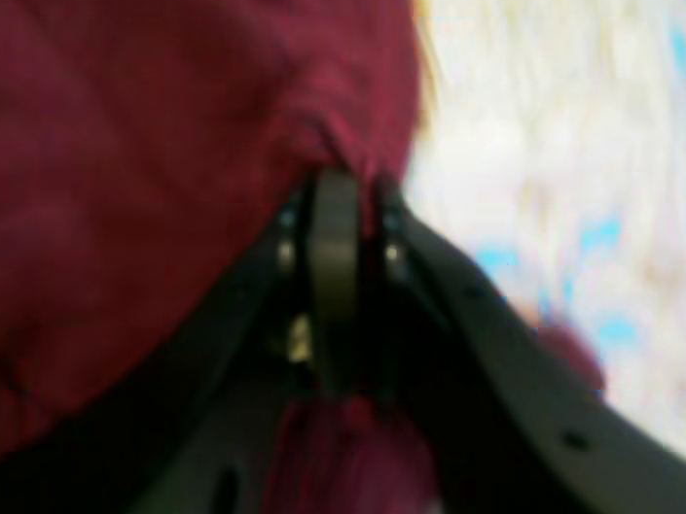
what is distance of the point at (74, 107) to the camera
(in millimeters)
Roughly 140 mm.

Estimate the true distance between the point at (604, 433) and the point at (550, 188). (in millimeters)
It's about 117 mm.

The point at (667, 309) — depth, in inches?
I'd say 6.2 in.

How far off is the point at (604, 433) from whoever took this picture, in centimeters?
It's roughly 5.8 cm from the lens.

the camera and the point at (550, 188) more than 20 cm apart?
no

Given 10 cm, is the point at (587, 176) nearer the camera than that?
no

